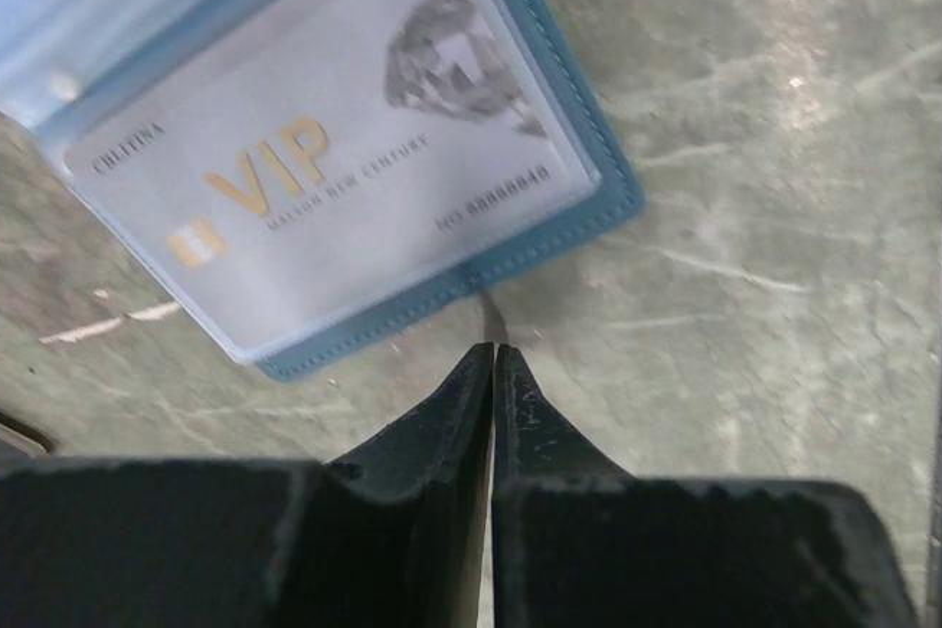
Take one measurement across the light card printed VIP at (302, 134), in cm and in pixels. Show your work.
Actual size ≈ 5.8 cm
Endpoints: (233, 28), (403, 289)
Size in the image = √((403 - 233)² + (289 - 28)²) = 311 px
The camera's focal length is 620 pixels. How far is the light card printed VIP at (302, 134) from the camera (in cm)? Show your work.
Distance = focal length × actual size / size in the image = 620 × 5.8 / 311 = 11.6 cm
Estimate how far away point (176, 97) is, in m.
0.113
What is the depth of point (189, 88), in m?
0.112
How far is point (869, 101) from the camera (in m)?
0.123
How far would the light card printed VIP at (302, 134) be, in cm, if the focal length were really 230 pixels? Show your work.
Distance = focal length × actual size / size in the image = 230 × 5.8 / 311 = 4.3 cm
